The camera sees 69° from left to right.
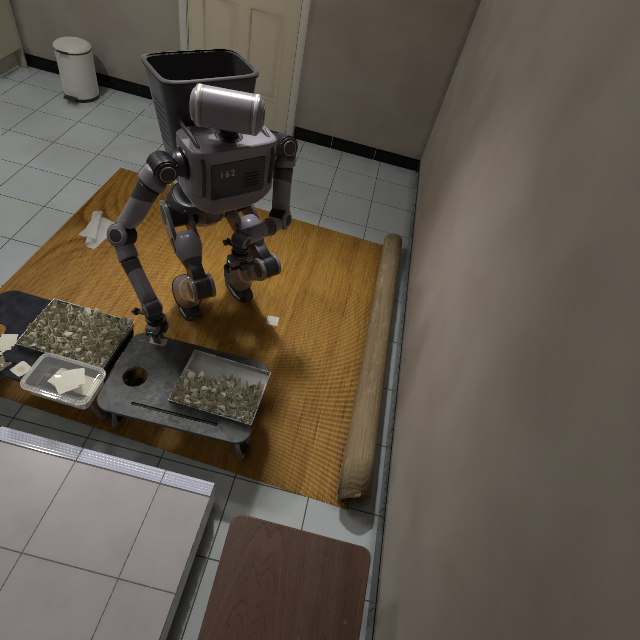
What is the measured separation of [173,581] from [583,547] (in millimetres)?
1281

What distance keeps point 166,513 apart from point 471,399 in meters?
1.104

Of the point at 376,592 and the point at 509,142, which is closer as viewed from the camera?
the point at 509,142

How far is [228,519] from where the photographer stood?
70.69 inches

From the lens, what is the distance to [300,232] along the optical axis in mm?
2980

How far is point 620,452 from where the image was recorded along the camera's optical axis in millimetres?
650

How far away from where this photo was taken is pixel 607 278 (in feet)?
2.589

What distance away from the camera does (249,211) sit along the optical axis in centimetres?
220.9

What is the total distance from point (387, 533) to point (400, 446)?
32.9 cm

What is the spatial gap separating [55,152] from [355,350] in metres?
2.392

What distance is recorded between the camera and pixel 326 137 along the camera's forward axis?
366.9 centimetres

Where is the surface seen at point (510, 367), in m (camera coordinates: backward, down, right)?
(-1.070, 0.109, 0.438)

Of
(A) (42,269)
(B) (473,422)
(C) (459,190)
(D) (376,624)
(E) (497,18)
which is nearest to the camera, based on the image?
(B) (473,422)

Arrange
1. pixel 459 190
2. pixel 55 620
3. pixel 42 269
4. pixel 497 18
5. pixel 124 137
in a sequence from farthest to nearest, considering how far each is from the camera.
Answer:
pixel 124 137, pixel 42 269, pixel 497 18, pixel 459 190, pixel 55 620

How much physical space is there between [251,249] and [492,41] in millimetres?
1509

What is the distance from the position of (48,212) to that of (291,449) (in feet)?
6.534

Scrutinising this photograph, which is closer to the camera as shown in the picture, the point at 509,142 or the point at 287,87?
the point at 509,142

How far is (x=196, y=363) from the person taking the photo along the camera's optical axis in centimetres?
190.9

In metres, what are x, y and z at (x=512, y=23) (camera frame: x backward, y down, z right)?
(-1.914, -1.220, 0.792)

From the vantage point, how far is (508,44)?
1887mm

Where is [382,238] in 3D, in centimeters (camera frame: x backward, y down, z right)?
(-309.5, -54.2, 41.6)

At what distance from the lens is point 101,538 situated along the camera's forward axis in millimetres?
1528

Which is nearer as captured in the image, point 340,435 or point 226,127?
point 226,127
